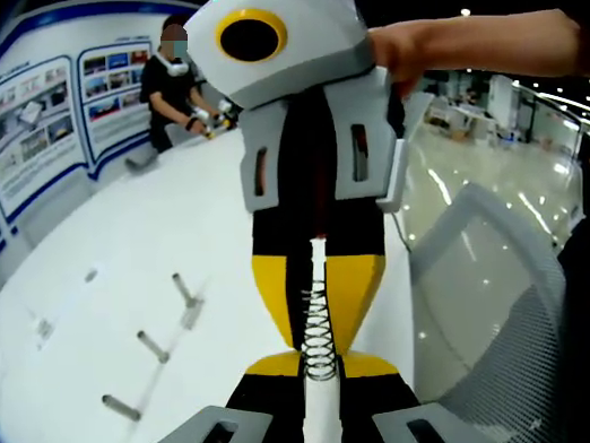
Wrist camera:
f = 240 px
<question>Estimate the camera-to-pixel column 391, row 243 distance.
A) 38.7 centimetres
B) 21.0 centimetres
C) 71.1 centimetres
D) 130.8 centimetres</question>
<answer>A) 38.7 centimetres</answer>
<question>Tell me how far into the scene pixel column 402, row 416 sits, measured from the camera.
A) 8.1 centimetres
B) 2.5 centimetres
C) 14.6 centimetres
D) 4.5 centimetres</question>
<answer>D) 4.5 centimetres</answer>
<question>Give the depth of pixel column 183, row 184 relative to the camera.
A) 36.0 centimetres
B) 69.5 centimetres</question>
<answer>B) 69.5 centimetres</answer>
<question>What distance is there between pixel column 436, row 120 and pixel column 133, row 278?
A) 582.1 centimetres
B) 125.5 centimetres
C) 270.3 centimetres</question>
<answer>A) 582.1 centimetres</answer>
